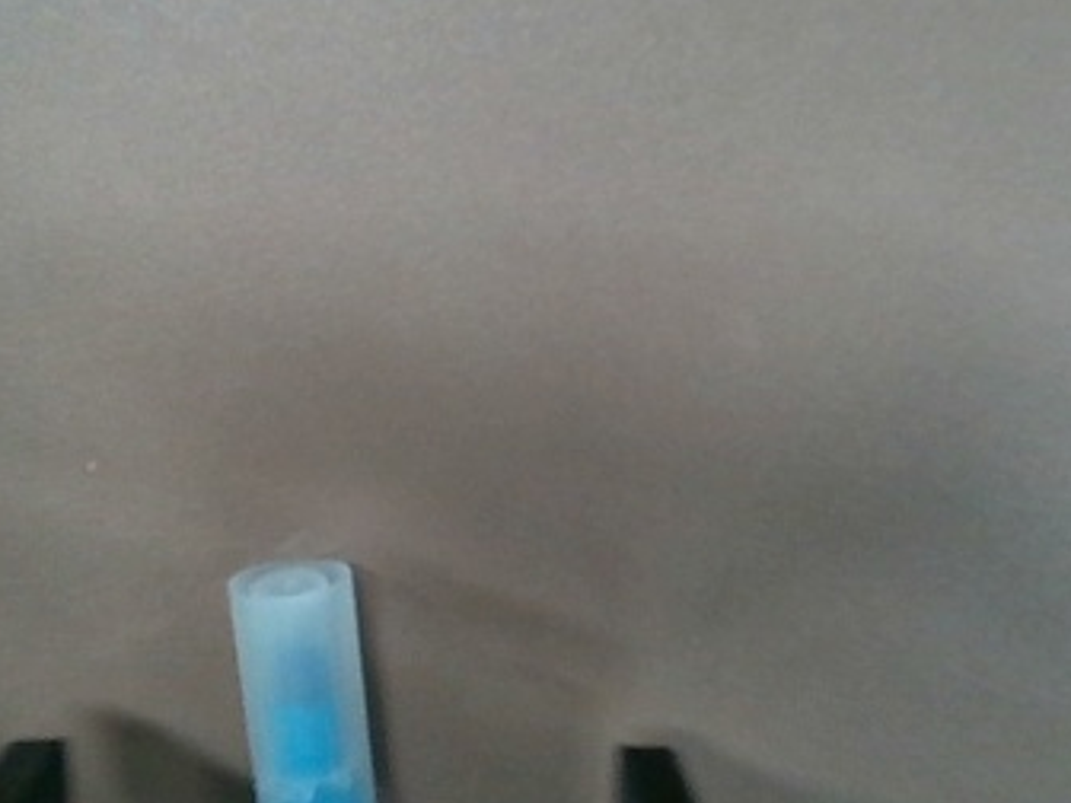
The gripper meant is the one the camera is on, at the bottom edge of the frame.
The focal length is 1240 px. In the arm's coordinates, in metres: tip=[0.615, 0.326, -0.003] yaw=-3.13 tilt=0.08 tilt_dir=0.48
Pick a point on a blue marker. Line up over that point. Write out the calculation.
Blue marker: pixel (294, 610)
Going straight down, the gripper lands at: (353, 801)
Error right in the picture ≈ -0.007 m
Error up in the picture ≈ 0.028 m
Picture right, in the arm's axes = (cos(yaw), sin(yaw)) = (cos(-3.13), sin(-3.13)) = (-1.000, -0.012)
Picture up, in the arm's axes = (-sin(yaw), cos(yaw)) = (0.012, -1.000)
Move = error right · picture right + error up · picture up = -0.007 · (-1.000, -0.012) + 0.028 · (0.012, -1.000) = (0.007, -0.028) m
Goal = tip + move = (0.615, 0.326) + (0.007, -0.028) = (0.622, 0.298) m
Distance to move = √(0.007² + (-0.028)²) = 0.029 m
Lined up already (within 0.02 m)? 0.029 ≥ 0.02, so no
